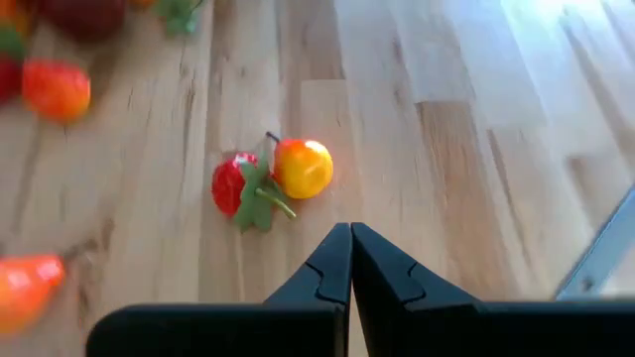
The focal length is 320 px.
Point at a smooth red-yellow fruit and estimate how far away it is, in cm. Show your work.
Location: (303, 165)
Edges: (274, 169), (332, 169)
Span in pixels = 332 - 274 = 58 px
Actual span ≈ 3.0 cm
Distance from the camera = focal length * actual span / span in pixels = 320 * 3.0 / 58 = 16.6 cm
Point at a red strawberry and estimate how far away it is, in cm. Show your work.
Location: (10, 65)
Edges: (10, 59), (10, 98)
Span in pixels = 98 - 59 = 39 px
Actual span ≈ 2.2 cm
Distance from the camera = focal length * actual span / span in pixels = 320 * 2.2 / 39 = 18.1 cm
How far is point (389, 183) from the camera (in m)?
0.187
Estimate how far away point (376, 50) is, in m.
0.225
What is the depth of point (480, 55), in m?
0.231
